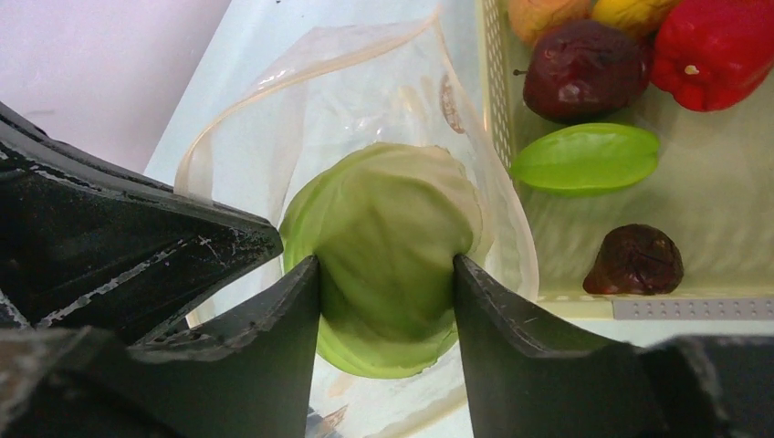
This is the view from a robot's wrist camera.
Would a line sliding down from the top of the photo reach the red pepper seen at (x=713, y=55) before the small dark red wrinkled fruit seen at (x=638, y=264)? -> Yes.
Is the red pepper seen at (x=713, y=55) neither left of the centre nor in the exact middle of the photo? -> Yes.
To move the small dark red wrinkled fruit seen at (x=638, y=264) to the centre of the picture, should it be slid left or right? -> Left.
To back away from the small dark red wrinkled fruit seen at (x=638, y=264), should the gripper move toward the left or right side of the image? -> Left.
